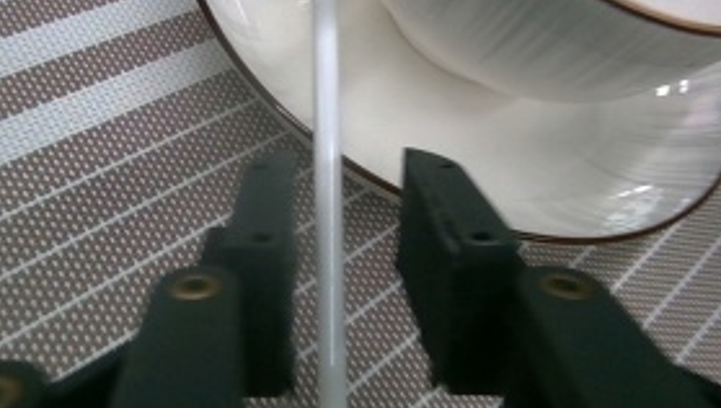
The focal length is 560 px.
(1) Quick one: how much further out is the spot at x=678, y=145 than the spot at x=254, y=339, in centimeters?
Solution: 10.4 centimetres
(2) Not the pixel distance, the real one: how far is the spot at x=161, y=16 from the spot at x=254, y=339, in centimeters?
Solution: 11.6 centimetres
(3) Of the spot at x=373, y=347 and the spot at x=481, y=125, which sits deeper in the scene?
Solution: the spot at x=481, y=125
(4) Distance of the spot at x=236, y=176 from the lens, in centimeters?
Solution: 14.5 centimetres
